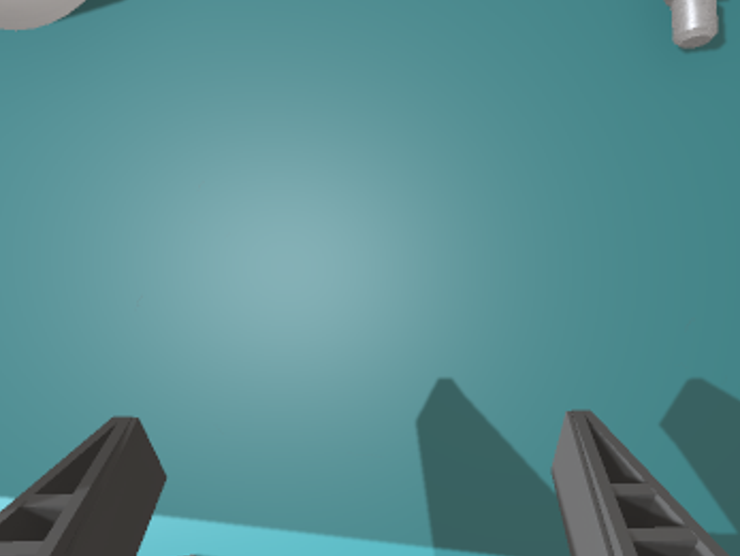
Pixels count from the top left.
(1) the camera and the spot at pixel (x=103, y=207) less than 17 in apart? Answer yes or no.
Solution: yes
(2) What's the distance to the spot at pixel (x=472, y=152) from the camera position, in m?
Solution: Close to 0.176 m.
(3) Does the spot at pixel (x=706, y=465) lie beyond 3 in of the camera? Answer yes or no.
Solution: yes
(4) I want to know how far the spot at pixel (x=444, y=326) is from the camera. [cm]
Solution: Close to 17.7 cm.
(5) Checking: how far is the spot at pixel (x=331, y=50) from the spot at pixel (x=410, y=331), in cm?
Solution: ~9.8 cm
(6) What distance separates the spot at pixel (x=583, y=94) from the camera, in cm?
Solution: Close to 16.7 cm.
